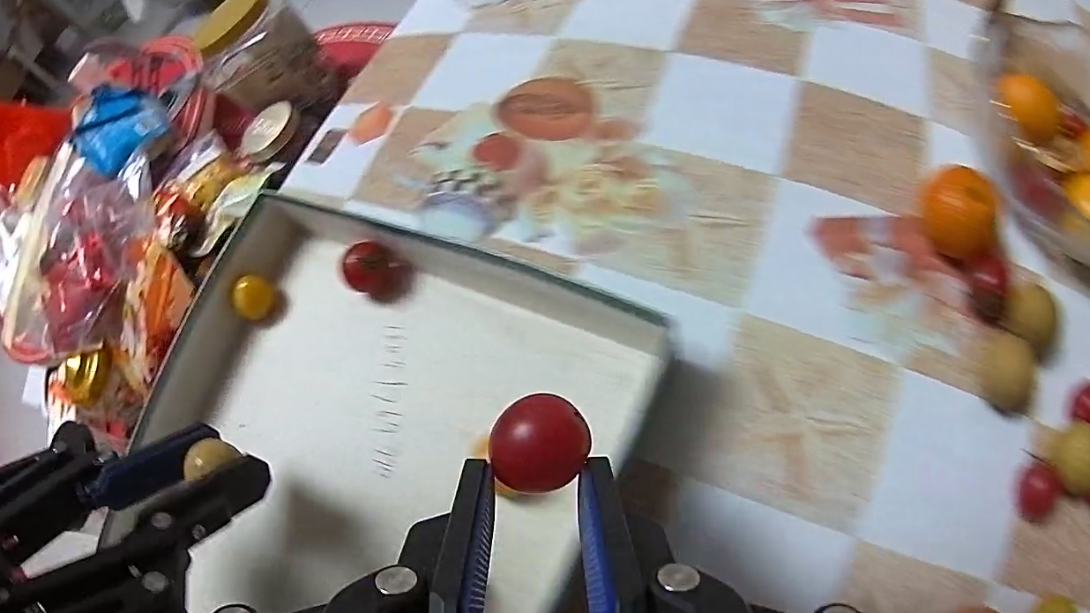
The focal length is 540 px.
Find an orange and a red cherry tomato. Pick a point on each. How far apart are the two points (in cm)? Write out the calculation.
Orange: at (959, 198), depth: about 14.8 cm
Red cherry tomato: at (538, 444), depth: about 11.5 cm
Difference in the image plane: about 17.2 cm
Depth difference = 14.8 - 11.5 = 3.3 cm
Straight-line distance = sqrt(difference in the image plane^2 + depth difference^2) = sqrt(17.2^2 + 3.3^2) = 17.5 cm
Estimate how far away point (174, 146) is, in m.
0.561
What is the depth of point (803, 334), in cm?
17.9
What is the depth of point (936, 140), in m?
0.184
